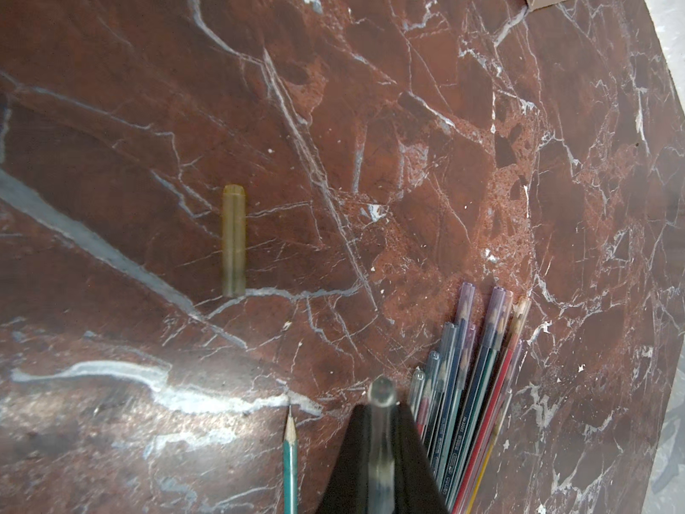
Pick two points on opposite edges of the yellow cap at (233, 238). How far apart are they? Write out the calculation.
Physical size ≈ 5.0 cm
Opposite edges: (233, 184), (233, 297)
Apparent size = 297 − 184 = 113 px
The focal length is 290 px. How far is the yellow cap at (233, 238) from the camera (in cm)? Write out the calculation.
Depth = focal length × physical size / apparent size = 290 × 5.0 / 113 = 12.8 cm
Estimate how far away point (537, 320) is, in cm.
28.1
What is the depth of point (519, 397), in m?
0.277
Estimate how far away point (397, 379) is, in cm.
19.6
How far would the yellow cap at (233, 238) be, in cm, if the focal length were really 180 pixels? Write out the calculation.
Depth = focal length × physical size / apparent size = 180 × 5.0 / 113 = 8.0 cm
